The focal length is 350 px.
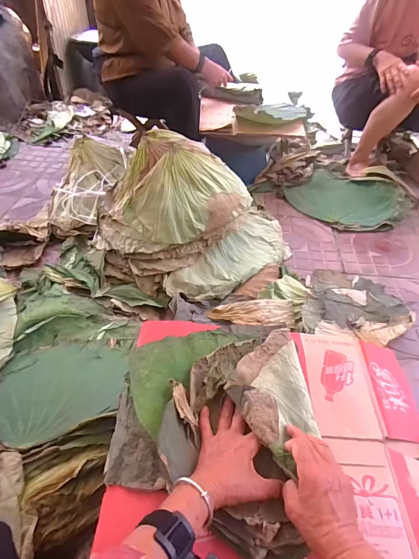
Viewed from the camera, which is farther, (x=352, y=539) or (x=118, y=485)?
(x=118, y=485)

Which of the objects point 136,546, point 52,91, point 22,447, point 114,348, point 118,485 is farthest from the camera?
point 52,91

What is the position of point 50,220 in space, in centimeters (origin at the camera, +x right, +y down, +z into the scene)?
(-53.6, -19.8, 117.2)

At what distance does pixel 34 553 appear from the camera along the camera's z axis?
1.669ft

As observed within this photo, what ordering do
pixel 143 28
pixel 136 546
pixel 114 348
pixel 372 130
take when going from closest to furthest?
pixel 136 546 → pixel 114 348 → pixel 143 28 → pixel 372 130

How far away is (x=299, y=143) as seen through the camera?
62.59 inches

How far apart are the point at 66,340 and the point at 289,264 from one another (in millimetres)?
701

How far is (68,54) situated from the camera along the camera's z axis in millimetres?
1946

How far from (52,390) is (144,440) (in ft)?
1.082

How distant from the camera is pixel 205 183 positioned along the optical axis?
985mm

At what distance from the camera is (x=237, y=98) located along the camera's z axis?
1.366 meters

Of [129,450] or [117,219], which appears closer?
[129,450]

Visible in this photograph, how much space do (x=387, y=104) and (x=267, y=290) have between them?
34.26 inches

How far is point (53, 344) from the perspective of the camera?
868mm

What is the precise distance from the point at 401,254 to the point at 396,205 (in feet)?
0.693

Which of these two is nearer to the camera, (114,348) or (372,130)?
(114,348)

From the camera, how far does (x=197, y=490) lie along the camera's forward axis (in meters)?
0.377

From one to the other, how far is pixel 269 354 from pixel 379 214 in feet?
3.155

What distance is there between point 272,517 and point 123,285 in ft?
2.408

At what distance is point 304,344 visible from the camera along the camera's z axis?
2.023ft

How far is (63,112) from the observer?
180.9cm

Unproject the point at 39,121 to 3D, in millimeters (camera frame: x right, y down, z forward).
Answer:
(-866, -804, 1775)

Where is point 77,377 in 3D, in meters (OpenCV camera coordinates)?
(-0.281, 0.208, 0.742)
